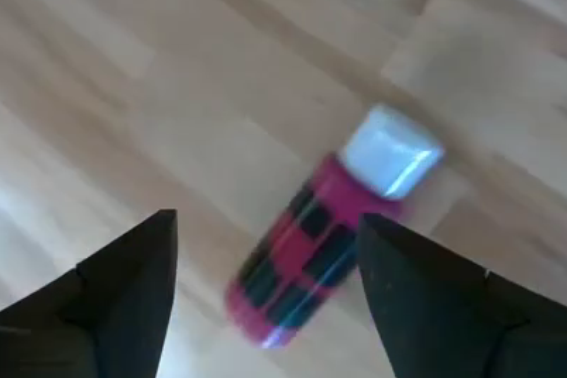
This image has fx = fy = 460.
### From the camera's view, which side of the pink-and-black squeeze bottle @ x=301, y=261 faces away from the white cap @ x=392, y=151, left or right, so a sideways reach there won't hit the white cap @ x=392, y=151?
left

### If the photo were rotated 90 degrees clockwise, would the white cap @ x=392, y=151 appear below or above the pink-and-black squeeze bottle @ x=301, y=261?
below

